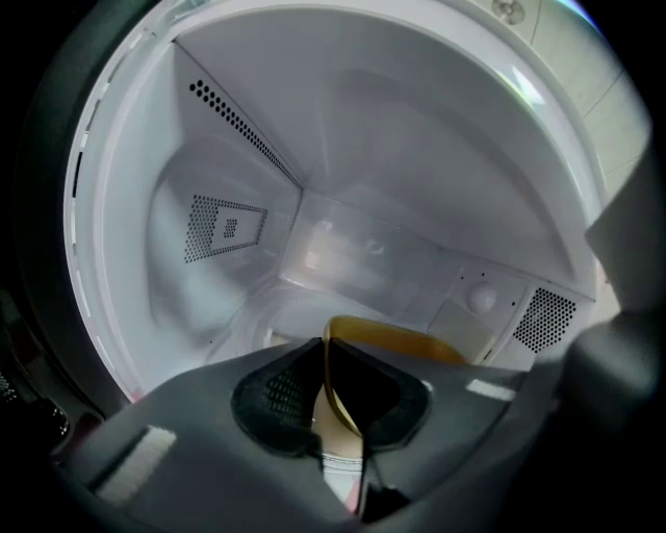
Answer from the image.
**Question:** Okay, the spot at (416, 343) versus the surface at (245, 274): which one's closer to the camera?
**Answer:** spot at (416, 343)

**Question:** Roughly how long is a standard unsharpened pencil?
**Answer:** A standard unsharpened pencil is about 19 centimetres long.

**Question:** From where this photo was taken, how far away is the surface at (331, 305)? (in m) No need to be exact. Leave out the unit.
**Answer:** 0.26

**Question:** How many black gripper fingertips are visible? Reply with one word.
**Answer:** Two

**Question:** Estimate depth: the surface at (311, 256). (in m) No need to be exact. Leave out the unit.
**Answer:** 0.29

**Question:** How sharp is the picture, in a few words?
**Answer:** Slightly soft and hazy

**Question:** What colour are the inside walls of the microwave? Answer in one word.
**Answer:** White

